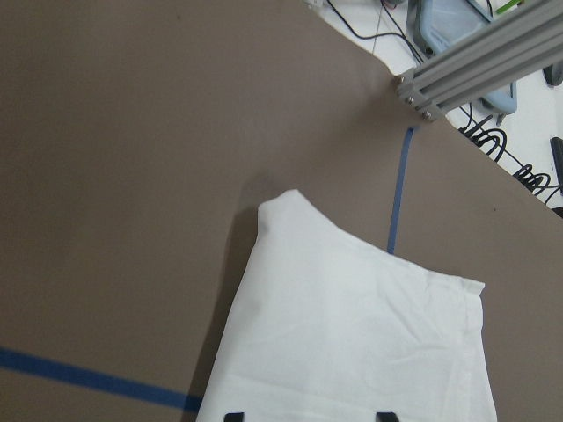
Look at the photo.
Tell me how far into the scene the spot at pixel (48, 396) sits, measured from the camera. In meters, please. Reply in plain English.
The spot at pixel (48, 396) appears at a camera distance of 0.229 m.
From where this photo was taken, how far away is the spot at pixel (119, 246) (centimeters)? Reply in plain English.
The spot at pixel (119, 246) sits 27.0 cm from the camera.
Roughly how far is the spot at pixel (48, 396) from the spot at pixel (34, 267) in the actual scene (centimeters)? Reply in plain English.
Measured in 3D, the distance from the spot at pixel (48, 396) to the spot at pixel (34, 267) is 7.4 cm.
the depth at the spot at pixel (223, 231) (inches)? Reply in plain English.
The spot at pixel (223, 231) sits 12.4 in from the camera.
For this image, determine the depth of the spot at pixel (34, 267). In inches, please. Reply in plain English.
The camera is separated from the spot at pixel (34, 267) by 9.4 in.
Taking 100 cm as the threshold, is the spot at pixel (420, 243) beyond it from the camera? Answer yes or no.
no
